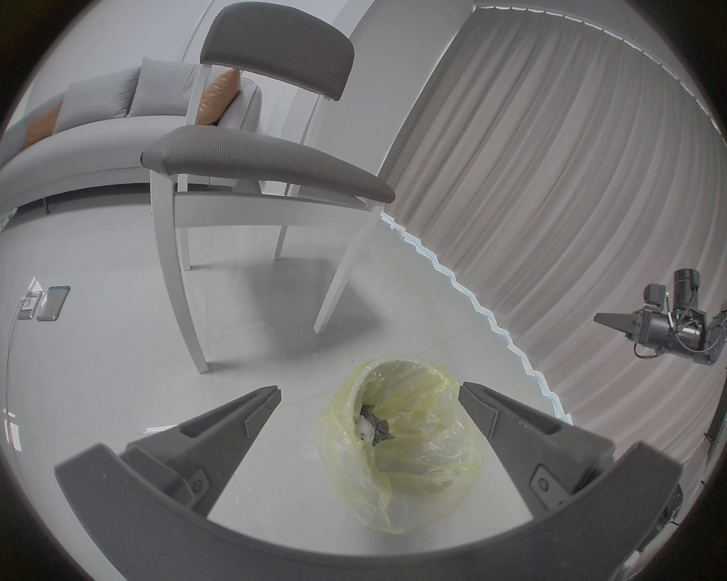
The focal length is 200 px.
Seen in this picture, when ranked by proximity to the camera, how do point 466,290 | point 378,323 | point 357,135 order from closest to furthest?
point 378,323 → point 466,290 → point 357,135

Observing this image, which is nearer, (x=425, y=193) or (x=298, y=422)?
(x=298, y=422)

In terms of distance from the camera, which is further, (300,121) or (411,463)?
(300,121)

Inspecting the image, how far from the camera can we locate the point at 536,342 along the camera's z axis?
39.67 inches

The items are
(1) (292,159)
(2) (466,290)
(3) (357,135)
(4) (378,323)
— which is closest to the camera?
(1) (292,159)

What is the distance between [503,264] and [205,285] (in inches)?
62.83

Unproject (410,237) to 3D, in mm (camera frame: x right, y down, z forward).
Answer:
(416, -495, 1733)

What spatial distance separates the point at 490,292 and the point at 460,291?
0.719ft

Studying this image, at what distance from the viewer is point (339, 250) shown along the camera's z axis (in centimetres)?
103.0

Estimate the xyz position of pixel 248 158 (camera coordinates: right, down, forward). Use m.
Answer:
(-0.122, -0.140, 0.163)

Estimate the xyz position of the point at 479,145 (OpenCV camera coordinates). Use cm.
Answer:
(89.7, -114.7, 117.4)

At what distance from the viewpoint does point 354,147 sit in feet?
5.38

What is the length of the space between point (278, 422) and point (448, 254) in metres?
1.50

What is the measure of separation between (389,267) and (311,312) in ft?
2.06

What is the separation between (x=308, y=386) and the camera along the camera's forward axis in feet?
1.50

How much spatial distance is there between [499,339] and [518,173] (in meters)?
1.15

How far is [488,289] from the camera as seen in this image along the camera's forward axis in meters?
1.25

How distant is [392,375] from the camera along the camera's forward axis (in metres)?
0.34

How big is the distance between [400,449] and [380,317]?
52.4cm

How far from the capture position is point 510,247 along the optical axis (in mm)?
1131

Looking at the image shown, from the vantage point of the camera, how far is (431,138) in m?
1.45

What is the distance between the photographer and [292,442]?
343 millimetres

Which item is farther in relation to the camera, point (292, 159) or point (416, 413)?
point (416, 413)
